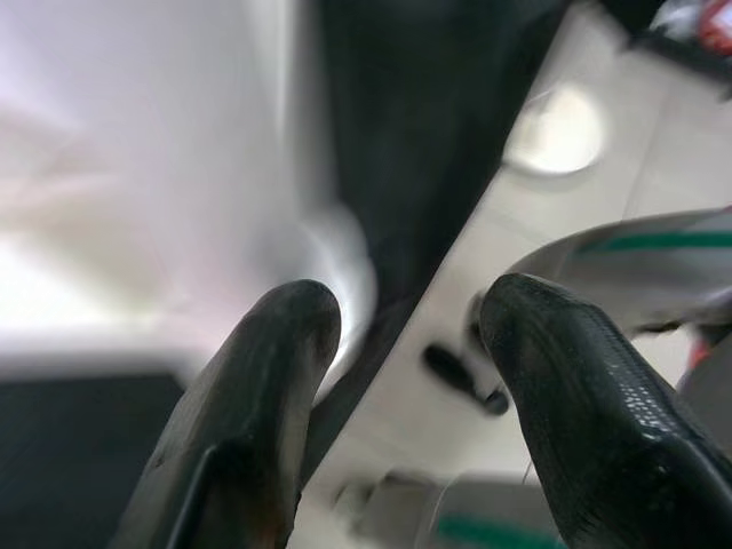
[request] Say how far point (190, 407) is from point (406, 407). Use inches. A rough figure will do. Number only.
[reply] 33
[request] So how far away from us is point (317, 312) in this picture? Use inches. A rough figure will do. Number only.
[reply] 3
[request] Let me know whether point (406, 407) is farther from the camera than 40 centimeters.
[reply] yes
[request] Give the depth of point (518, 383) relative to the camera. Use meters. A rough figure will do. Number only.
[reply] 0.08
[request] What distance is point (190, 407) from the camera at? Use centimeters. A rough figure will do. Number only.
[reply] 6
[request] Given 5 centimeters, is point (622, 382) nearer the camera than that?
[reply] no
